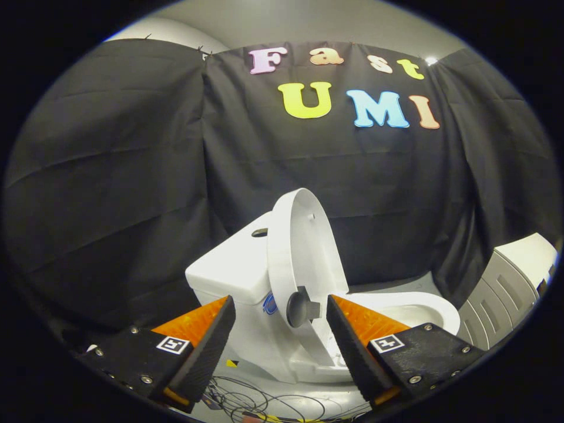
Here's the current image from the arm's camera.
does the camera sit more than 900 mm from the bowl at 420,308 no
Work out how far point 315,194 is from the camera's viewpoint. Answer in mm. Around 1018 mm.
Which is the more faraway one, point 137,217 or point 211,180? The more distant is point 211,180.
